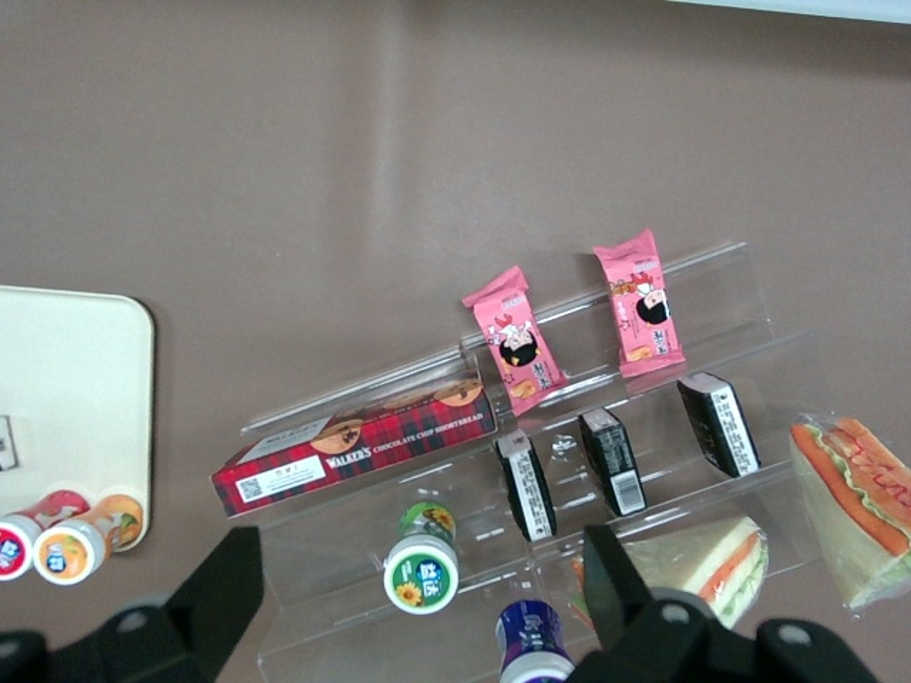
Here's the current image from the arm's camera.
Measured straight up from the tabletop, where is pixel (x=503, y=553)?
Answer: 2 cm
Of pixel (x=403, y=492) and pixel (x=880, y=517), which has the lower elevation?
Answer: pixel (x=403, y=492)
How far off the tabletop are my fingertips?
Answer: 40 cm
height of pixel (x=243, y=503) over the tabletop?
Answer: 11 cm
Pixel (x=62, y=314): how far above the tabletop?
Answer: 0 cm
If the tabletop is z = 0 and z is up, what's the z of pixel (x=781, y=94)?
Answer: 0 cm
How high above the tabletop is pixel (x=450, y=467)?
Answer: 2 cm
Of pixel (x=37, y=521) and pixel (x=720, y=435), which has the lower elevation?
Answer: pixel (x=37, y=521)
